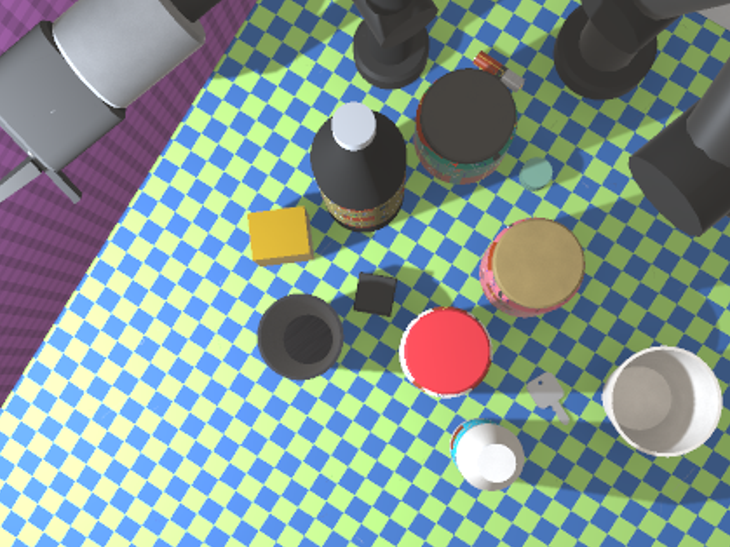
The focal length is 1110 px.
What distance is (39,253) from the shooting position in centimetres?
148.0

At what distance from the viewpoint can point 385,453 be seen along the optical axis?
103.7 centimetres

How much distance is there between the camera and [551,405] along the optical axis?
1.035 m

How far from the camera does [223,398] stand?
41.14 inches

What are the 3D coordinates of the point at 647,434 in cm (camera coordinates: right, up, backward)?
(25.2, -14.5, -100.8)

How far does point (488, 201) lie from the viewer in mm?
1055

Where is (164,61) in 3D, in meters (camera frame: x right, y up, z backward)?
(-0.124, 0.131, -0.684)

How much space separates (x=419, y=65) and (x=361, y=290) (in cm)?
21.4

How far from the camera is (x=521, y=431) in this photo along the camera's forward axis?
1036mm

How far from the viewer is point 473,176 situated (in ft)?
3.329

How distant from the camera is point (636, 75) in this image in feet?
3.368

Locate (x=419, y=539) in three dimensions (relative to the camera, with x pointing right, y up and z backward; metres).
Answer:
(0.050, -0.248, -1.030)

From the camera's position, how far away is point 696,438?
37.16 inches
